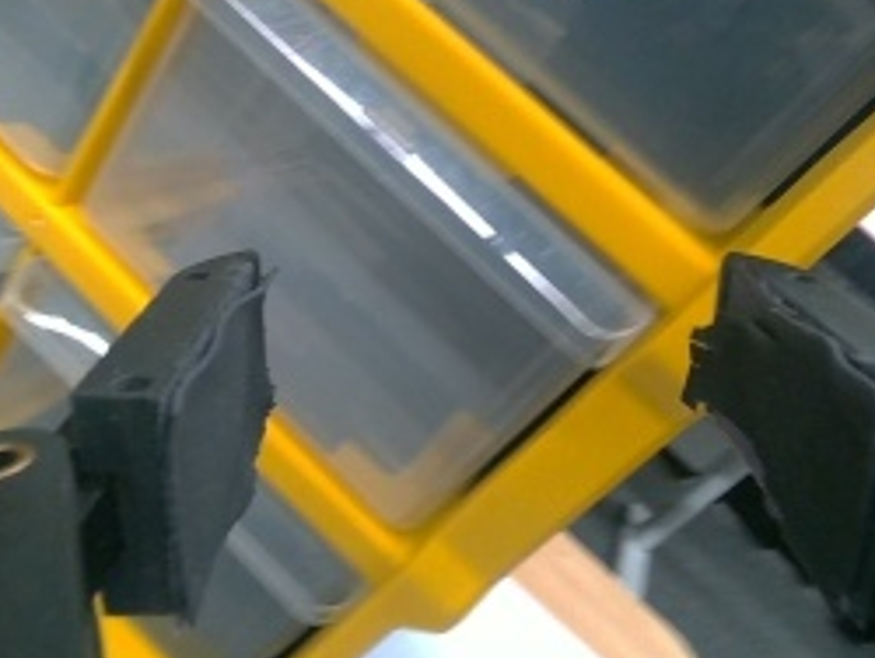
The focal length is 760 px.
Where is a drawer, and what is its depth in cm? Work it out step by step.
Position in the image: (446, 313)
Edges: (166, 63), (525, 422)
Size in pixels = sqrt((525 - 166)^2 + (422 - 63)^2) = 508 px
Physical size ≈ 10.9 cm
Distance from the camera = focal length * physical size / size in pixels = 760 * 10.9 / 508 = 16.3 cm
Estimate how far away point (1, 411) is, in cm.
21.5
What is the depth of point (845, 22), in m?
0.122
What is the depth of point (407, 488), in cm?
17.0
